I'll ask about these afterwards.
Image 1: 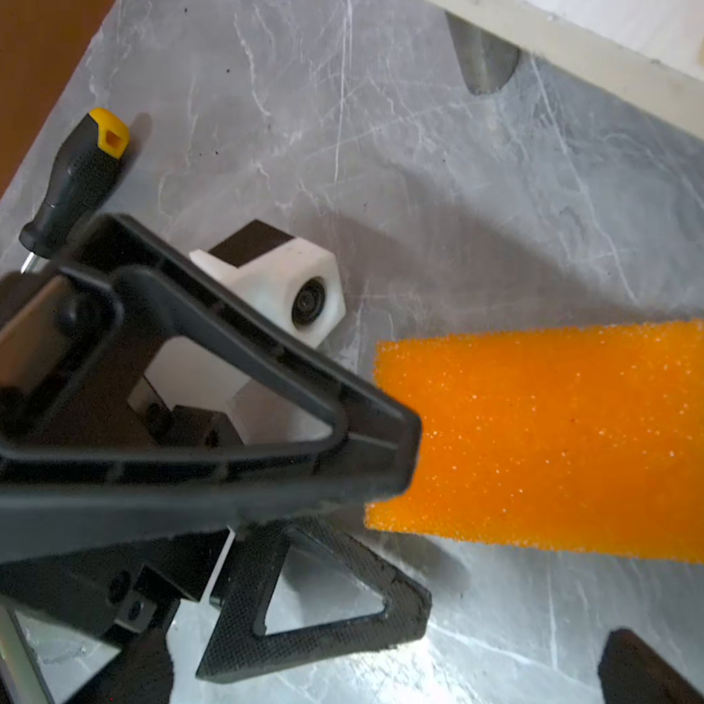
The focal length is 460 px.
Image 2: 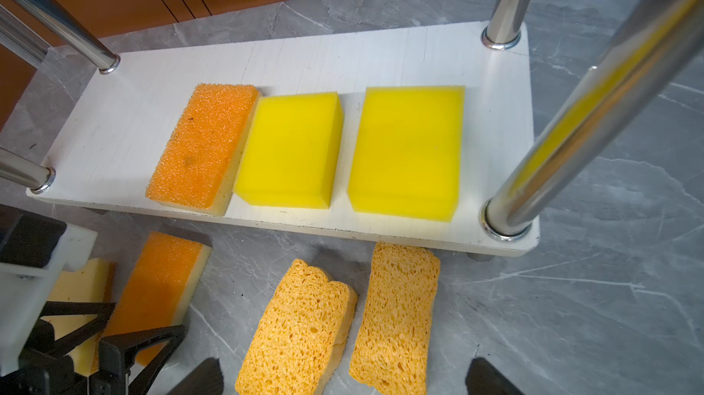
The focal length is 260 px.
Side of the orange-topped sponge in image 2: left.
